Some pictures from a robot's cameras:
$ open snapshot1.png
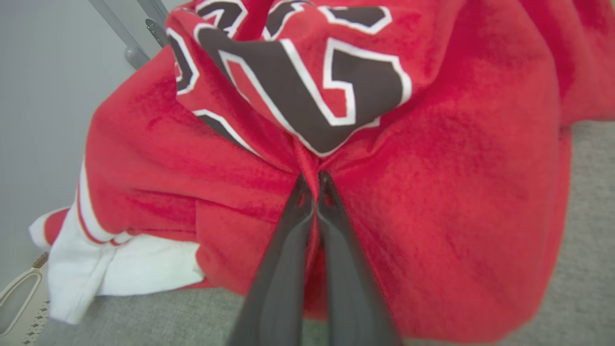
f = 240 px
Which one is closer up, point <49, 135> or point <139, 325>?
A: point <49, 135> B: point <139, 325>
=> B: point <139, 325>
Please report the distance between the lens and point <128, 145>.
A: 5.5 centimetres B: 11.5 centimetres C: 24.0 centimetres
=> B: 11.5 centimetres
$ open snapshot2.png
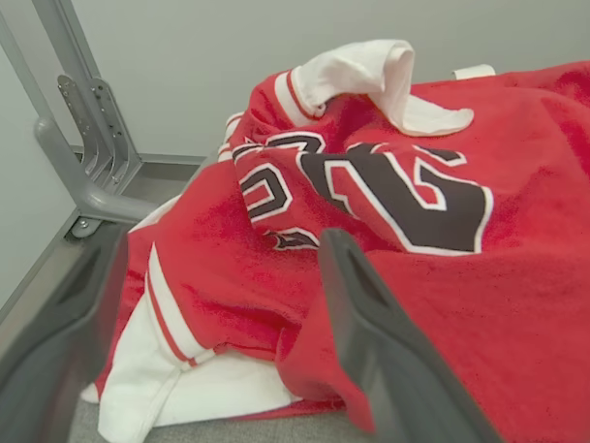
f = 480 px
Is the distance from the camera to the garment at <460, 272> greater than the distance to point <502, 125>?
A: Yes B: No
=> B: No
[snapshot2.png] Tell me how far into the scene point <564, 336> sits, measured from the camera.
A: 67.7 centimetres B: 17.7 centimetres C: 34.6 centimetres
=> B: 17.7 centimetres
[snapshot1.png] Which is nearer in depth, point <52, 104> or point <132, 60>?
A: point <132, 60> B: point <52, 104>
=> B: point <52, 104>
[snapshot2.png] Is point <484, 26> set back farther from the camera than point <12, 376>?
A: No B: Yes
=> B: Yes
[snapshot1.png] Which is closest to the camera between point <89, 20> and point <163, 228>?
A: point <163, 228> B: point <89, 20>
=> A: point <163, 228>
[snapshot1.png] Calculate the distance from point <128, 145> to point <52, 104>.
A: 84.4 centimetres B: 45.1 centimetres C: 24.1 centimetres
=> B: 45.1 centimetres
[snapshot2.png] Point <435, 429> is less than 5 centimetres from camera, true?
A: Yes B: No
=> B: No
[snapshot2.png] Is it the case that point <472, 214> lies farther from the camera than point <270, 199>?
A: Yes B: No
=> B: No
